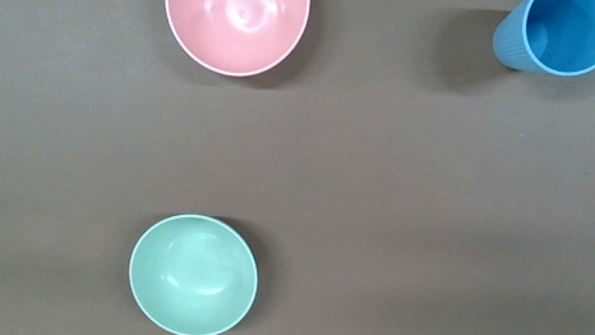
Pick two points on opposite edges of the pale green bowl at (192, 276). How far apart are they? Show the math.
Physical span ≈ 13.5 cm
Opposite edges: (129, 276), (257, 276)
Span in the image = 257 − 129 = 128 px
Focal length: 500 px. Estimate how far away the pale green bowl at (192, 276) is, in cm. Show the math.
Distance from the camera = focal length × physical span ÷ span in the image = 500 × 13.5 ÷ 128 = 52.7 cm
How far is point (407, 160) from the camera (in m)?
0.533
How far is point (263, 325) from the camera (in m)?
0.581
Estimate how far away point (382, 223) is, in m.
0.549
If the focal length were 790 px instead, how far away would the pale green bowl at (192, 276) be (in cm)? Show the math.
Distance from the camera = focal length × physical span ÷ span in the image = 790 × 13.5 ÷ 128 = 83.3 cm
